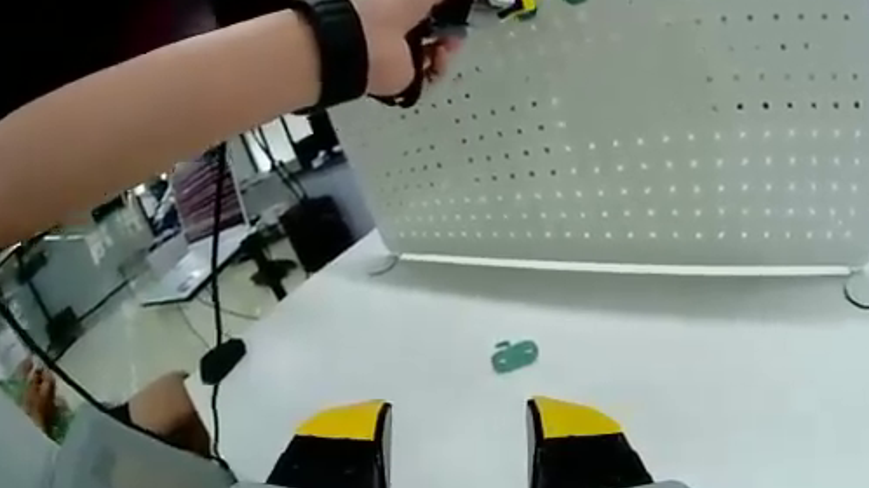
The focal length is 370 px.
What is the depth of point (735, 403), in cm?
19.6
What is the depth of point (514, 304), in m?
0.421
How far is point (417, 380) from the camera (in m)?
0.354
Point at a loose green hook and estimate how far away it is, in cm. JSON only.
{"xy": [512, 356], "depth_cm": 32.4}
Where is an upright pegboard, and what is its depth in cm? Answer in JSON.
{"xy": [680, 96], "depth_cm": 27.0}
